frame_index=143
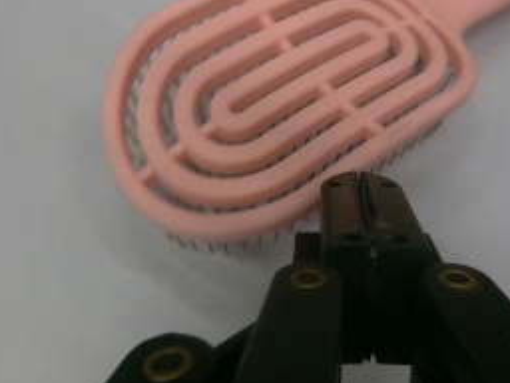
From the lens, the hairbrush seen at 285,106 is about 0.117 m away.
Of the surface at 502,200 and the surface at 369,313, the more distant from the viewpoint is the surface at 502,200.
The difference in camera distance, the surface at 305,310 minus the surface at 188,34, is -0.038 m.
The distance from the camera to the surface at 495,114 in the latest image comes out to 0.157 m.
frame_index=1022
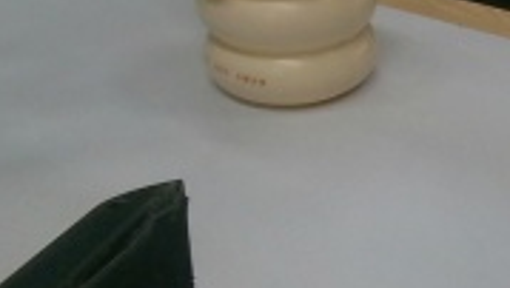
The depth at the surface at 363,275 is 0.242 m.
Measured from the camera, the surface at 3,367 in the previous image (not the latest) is 0.120 m away.
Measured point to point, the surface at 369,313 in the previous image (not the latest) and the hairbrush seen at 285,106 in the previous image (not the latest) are 0.062 m apart.
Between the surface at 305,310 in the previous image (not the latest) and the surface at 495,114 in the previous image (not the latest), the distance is 0.134 m.
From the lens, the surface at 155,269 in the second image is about 0.081 m away.
